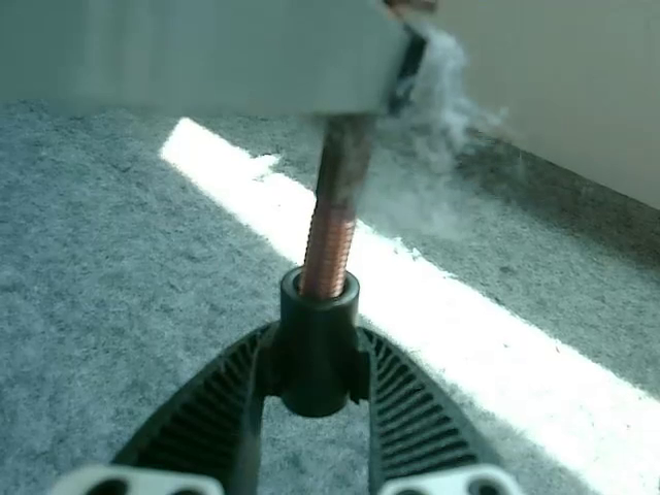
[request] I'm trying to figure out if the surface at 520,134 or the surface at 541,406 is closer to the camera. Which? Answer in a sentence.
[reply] The surface at 541,406 is closest.
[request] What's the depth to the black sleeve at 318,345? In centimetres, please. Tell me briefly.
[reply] Close to 10.8cm.
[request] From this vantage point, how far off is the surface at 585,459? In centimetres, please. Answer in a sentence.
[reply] The camera is 21.6cm from the surface at 585,459.
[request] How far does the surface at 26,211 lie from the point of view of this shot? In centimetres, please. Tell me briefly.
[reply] 28.7cm, roughly.
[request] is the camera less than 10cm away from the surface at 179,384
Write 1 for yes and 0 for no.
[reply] 0
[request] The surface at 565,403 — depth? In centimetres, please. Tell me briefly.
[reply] Maybe 23.7cm.
